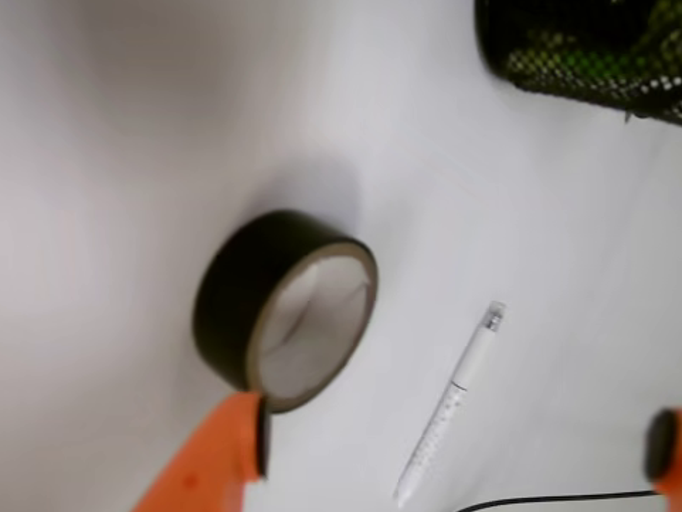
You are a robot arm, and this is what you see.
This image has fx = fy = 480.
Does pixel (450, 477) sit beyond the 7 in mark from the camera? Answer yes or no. yes
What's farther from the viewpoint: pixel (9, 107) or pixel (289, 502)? pixel (289, 502)
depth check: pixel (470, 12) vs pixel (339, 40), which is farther pixel (470, 12)
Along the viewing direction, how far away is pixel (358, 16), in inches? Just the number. 4.4
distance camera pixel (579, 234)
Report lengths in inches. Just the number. 14.8
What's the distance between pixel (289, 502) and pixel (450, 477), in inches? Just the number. 10.0
